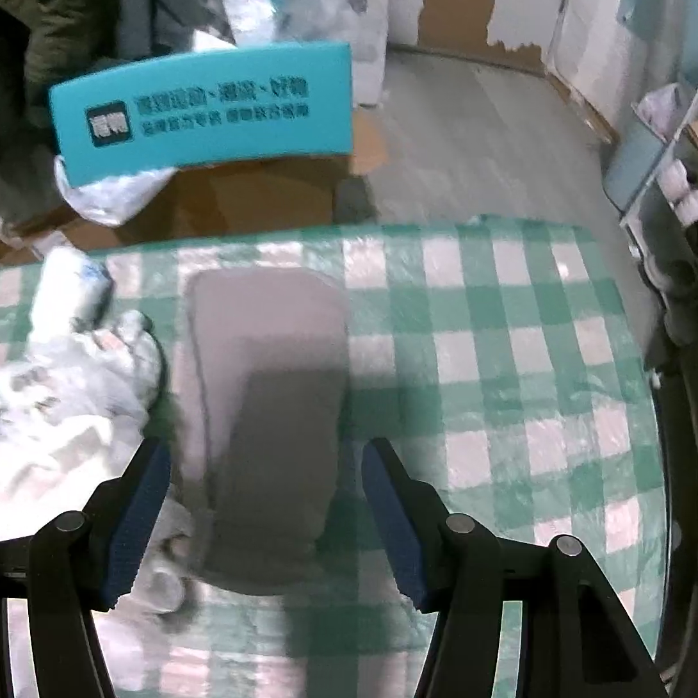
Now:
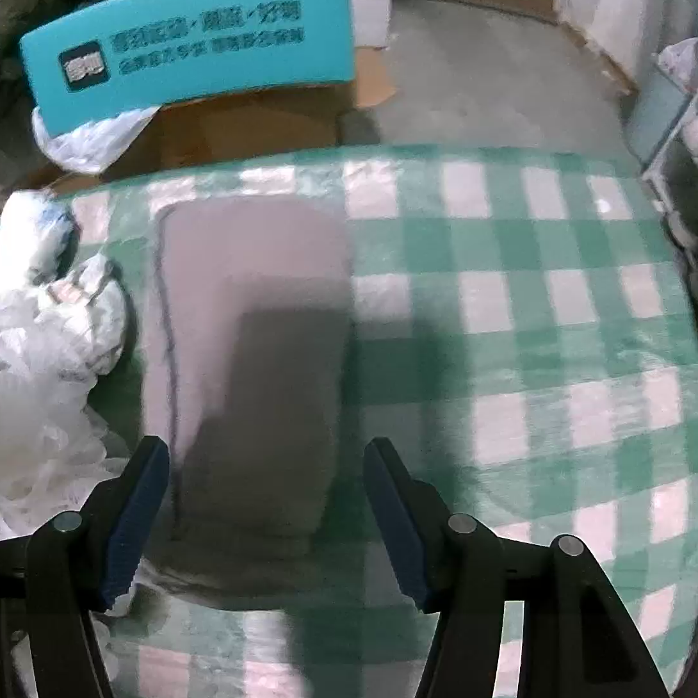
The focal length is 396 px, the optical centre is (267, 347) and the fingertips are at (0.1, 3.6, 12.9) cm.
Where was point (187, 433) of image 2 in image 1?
[215, 456]
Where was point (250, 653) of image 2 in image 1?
[262, 648]
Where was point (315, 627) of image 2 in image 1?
[318, 623]
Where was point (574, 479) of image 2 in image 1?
[532, 500]
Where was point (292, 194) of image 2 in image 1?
[300, 267]
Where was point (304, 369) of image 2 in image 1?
[311, 411]
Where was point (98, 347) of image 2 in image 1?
[139, 388]
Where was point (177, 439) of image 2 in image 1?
[210, 464]
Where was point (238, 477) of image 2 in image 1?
[260, 493]
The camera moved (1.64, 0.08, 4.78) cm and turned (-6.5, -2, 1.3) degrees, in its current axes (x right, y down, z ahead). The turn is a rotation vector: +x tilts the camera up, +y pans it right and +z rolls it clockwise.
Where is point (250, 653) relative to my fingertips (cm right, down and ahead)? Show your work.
Match in image 1: (262, 648)
Lens distortion: large, but it has little effect on this depth
With the camera's turn undone = (262, 648) rotated by (6.5, 2, -1.3) degrees = (282, 582)
Disparity in y = 582 - 653 = -71 px
Pixels from centre = 582 - 347 = 235 px
Depth = (focal length × move down - pixels from centre × move ahead) / disparity = (396 × 0.08 - 235 × 4.78) / (-71) = (31.68 - 1123.3) / (-71) = -1091.62 / (-71) = 15.4 cm
Right of the camera ≈ -0.8 cm
Down from the camera ≈ 15.3 cm
From the fingertips = (right, down, depth) - fingertips = (-0.8, 15.3, 15.4) - (0.1, 3.6, 12.9) = (-0.9, 11.7, 2.5) cm
Between the fingers? no
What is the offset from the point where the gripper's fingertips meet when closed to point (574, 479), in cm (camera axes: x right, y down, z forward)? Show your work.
Match in image 1: (532, 500)
Lens distortion: too large to triangulate
Depth ≈ 15.7 cm
Right of the camera ≈ 16.6 cm
Down from the camera ≈ 7.2 cm
From the fingertips = (right, down, depth) - fingertips = (16.6, 7.2, 15.7) - (0.1, 3.6, 12.9) = (16.5, 3.6, 2.8) cm
Between the fingers? no
